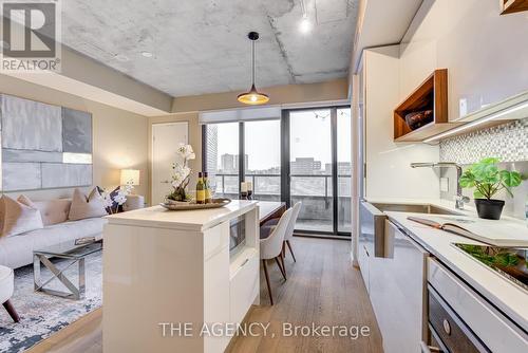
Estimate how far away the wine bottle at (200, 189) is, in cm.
174.5
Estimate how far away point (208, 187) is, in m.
1.80
